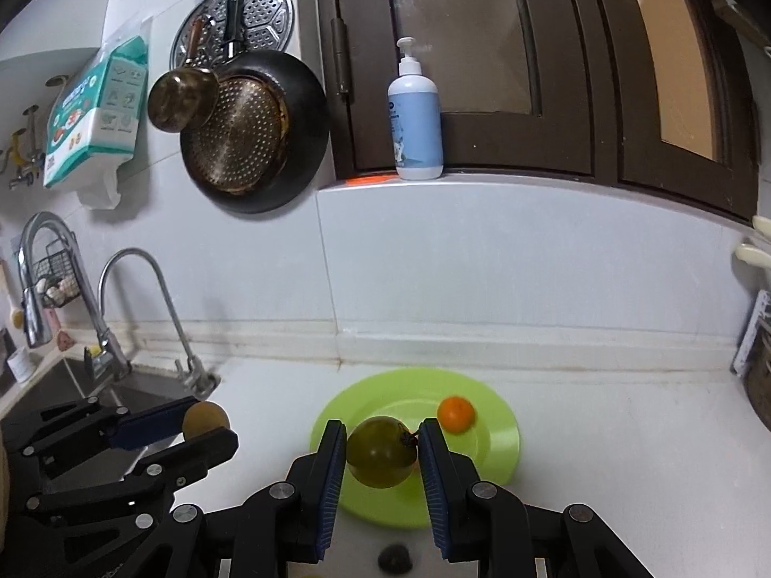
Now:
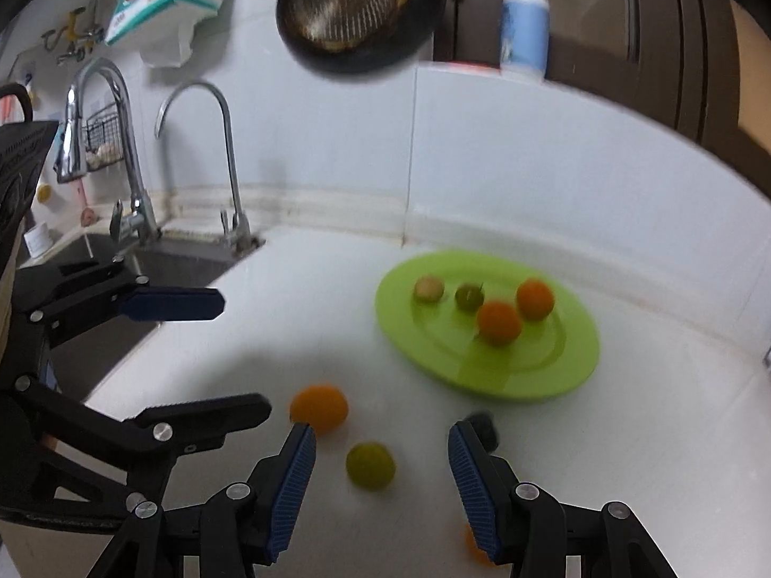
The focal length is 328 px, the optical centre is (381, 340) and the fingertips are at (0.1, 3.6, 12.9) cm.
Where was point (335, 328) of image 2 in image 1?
[290, 452]
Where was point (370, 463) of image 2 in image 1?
out of view
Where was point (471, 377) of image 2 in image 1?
[388, 513]
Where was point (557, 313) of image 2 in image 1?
[482, 419]
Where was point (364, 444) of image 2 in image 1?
out of view
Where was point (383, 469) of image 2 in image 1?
out of view
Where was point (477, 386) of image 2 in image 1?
[393, 521]
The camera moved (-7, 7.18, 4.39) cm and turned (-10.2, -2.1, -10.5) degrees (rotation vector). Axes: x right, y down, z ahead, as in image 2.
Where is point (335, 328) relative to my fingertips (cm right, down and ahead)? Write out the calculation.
In image 1: (290, 452)
Lens distortion: too large to triangulate
Estimated depth ≈ 29.2 cm
Right of the camera = (x − centre x) × depth ÷ focal length = (335 − 381) × 29.2 ÷ 328 = -4.1 cm
Down from the camera = (y − centre y) × depth ÷ focal length = (328 − 340) × 29.2 ÷ 328 = -1.1 cm
Offset = (right, down, depth) − fingertips = (-4.1, -1.1, 29.2) − (0.1, 3.6, 12.9) = (-4.2, -4.7, 16.3) cm
Between the fingers? no
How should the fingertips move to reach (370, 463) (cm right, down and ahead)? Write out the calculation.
In image 1: out of view, so can't triangulate
Estimated depth ≈ 17.2 cm
Right of the camera ≈ -0.6 cm
Down from the camera ≈ 6.8 cm
Offset = (right, down, depth) − fingertips = (-0.6, 6.8, 17.2) − (0.1, 3.6, 12.9) = (-0.7, 3.2, 4.3) cm
Between the fingers? no
